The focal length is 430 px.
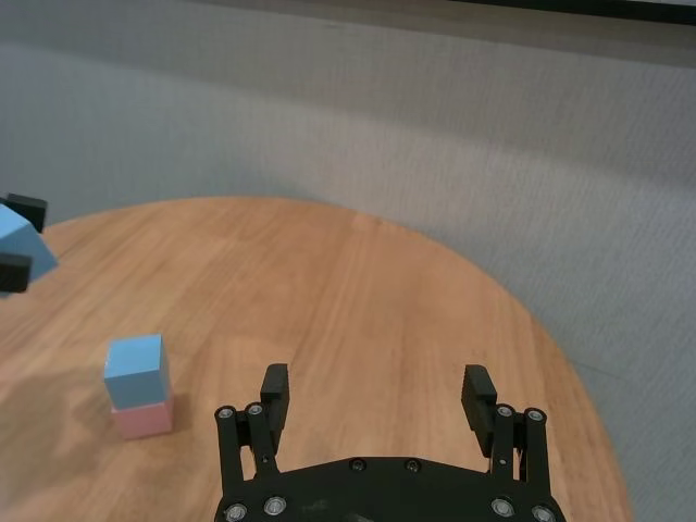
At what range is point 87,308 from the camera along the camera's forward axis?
373 mm

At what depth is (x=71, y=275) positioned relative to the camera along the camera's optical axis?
40.8cm

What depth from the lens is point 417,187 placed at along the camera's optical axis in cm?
49.2

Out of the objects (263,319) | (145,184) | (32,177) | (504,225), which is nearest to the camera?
(263,319)

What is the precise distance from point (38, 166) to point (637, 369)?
3.409 ft

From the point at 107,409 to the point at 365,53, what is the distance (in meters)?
0.395

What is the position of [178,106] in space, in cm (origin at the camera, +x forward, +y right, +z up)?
(59.1, -23.4, 21.8)

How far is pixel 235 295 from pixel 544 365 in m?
0.274

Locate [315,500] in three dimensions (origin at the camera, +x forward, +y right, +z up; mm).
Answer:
(103, -8, -57)

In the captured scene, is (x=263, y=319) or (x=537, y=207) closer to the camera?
(x=263, y=319)

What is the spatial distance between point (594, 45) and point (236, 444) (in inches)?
15.81

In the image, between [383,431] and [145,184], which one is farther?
[145,184]

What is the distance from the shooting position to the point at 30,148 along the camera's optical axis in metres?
0.806

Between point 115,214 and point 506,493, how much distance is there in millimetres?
523

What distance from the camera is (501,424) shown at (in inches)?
5.28

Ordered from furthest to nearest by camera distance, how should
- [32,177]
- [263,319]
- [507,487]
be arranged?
[32,177] > [263,319] > [507,487]

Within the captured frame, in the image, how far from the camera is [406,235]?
503mm

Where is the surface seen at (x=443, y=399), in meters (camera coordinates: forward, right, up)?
(0.316, 0.070, -0.100)

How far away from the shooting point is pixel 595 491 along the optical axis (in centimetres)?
26.4

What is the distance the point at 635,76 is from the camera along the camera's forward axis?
0.350 metres

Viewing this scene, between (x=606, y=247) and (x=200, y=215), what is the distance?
44.7 centimetres

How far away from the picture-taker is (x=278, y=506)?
102 millimetres

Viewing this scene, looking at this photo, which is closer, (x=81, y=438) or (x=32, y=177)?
(x=81, y=438)
